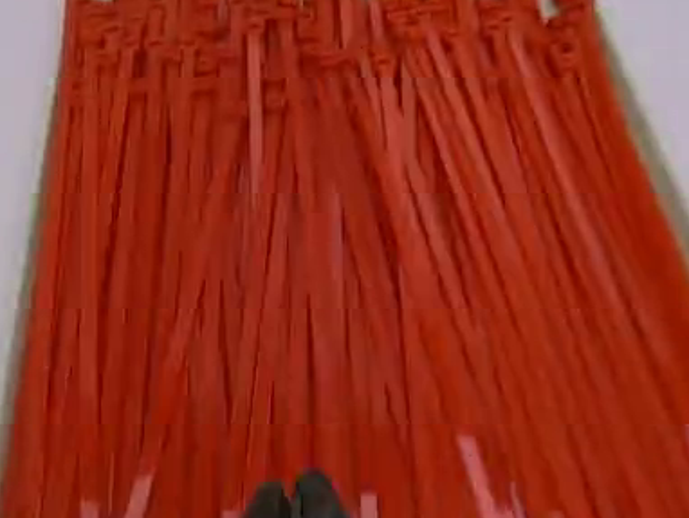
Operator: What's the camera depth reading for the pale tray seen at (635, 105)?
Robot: 331 millimetres
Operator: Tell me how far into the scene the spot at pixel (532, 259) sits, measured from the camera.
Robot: 273 millimetres
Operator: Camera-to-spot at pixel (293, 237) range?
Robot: 270 millimetres
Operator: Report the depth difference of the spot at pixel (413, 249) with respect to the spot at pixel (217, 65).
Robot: -46 millimetres
